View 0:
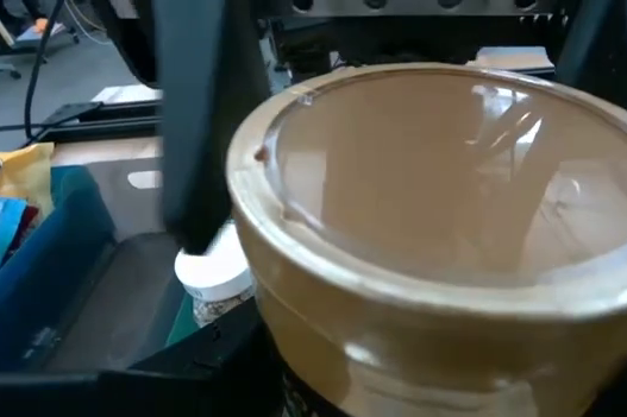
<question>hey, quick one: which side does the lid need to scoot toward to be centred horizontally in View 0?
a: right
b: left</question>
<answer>b</answer>
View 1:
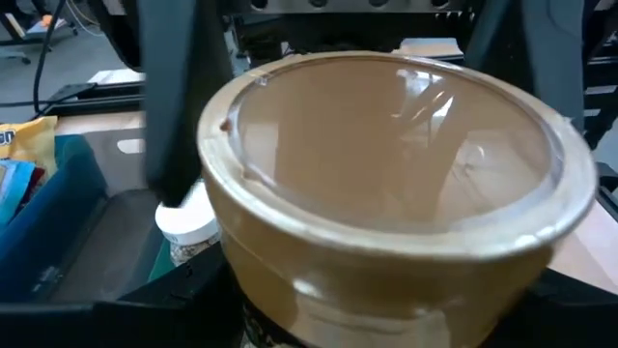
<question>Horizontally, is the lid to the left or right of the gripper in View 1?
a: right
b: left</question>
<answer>a</answer>
